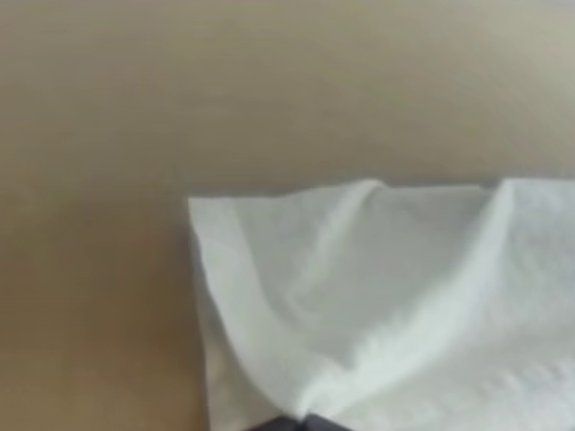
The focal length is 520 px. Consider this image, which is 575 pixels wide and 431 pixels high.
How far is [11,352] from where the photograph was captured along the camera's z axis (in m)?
0.196

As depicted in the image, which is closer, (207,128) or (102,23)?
(207,128)

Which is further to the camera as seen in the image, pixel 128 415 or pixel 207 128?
pixel 207 128

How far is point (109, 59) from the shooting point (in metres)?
0.295

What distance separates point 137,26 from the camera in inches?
12.36

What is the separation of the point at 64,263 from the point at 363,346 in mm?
137

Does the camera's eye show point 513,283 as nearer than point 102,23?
Yes

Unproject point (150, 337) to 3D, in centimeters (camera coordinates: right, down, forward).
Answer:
(-5.7, 5.0, 20.8)

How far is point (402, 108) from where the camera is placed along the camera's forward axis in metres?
0.296

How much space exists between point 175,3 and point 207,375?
0.249 metres

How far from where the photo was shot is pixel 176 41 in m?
0.308

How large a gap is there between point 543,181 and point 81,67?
28.0 cm

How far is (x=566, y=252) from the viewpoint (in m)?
0.252

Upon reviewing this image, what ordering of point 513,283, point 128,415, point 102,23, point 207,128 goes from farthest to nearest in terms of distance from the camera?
point 102,23 → point 207,128 → point 513,283 → point 128,415

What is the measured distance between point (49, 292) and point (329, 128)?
165 mm

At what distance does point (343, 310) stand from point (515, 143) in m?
0.164

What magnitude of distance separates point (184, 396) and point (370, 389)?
0.244ft

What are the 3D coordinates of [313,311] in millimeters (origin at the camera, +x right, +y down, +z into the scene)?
(11, 40, 213)

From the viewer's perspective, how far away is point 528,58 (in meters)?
0.348

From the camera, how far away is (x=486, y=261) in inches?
9.36

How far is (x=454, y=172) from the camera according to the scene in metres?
0.275

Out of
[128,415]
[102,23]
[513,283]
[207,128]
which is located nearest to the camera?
[128,415]

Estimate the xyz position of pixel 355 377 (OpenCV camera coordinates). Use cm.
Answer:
(2.6, 6.2, 19.3)
